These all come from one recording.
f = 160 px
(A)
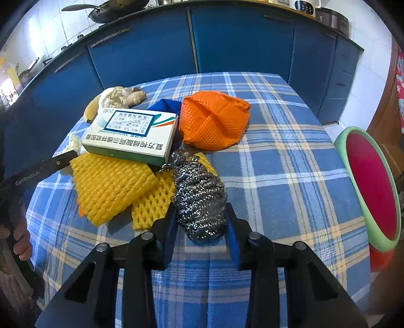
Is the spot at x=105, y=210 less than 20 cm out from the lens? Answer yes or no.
yes
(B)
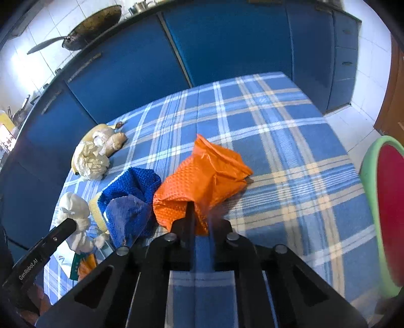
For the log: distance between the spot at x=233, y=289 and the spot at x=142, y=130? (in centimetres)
26.8 cm
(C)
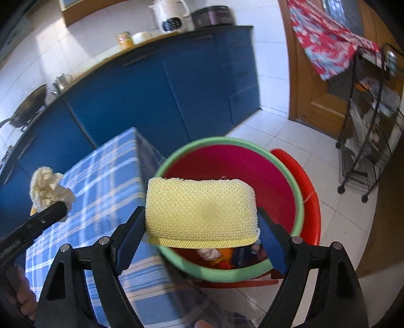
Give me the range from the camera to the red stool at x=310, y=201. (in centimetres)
21.1 cm
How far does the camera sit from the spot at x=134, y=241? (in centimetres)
8.2 cm
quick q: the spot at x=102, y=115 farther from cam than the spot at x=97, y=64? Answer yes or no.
yes
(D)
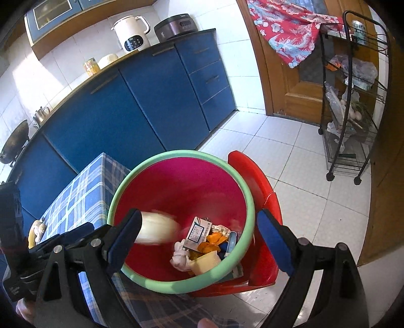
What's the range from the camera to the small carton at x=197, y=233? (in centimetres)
36.9 cm
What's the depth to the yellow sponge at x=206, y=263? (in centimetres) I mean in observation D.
28.7 cm
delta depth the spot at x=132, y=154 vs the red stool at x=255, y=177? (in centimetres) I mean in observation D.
51.8 cm
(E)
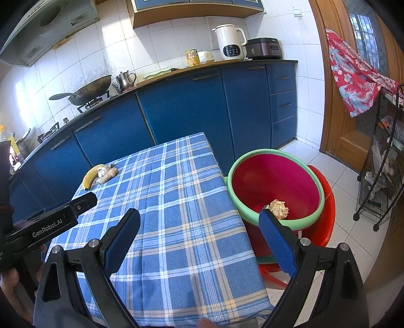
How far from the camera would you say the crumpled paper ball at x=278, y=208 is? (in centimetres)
44.2 cm
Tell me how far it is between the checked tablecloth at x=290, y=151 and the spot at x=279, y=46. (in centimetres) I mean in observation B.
57.1 cm
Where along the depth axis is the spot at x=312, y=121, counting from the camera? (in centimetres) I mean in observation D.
89.5 cm
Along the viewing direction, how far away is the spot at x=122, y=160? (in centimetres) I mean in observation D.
74.5 cm
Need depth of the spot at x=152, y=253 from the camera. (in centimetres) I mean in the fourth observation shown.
28.3 cm
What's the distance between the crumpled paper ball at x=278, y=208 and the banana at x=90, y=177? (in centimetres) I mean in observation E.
68.4 cm
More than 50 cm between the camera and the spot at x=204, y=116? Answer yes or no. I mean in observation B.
no
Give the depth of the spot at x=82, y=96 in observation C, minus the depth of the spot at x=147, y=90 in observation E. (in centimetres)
-20.3 cm
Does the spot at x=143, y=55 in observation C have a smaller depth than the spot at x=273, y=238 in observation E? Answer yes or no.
no
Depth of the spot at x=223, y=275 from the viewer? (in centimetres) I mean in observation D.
14.1 cm
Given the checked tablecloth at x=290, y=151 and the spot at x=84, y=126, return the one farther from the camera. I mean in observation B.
the spot at x=84, y=126
